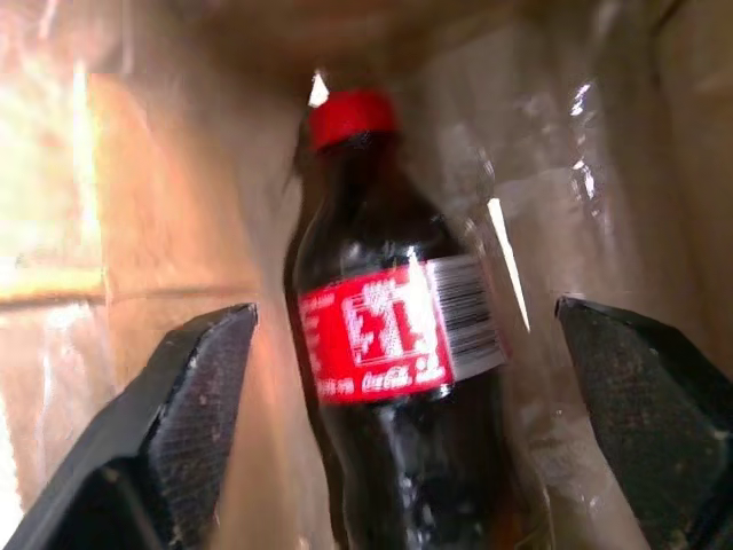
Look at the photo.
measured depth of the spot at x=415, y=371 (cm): 10.7
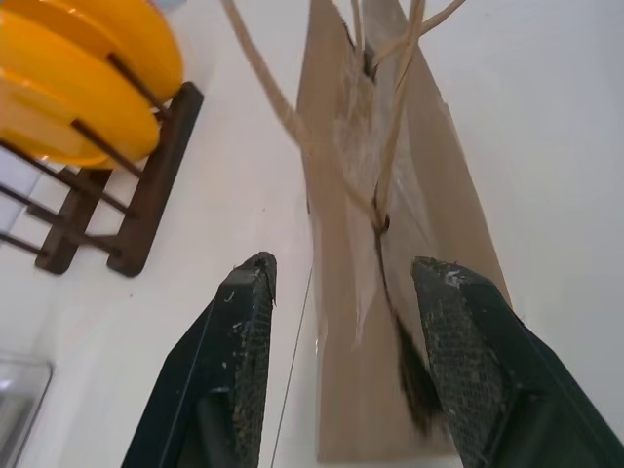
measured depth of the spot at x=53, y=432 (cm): 28.1
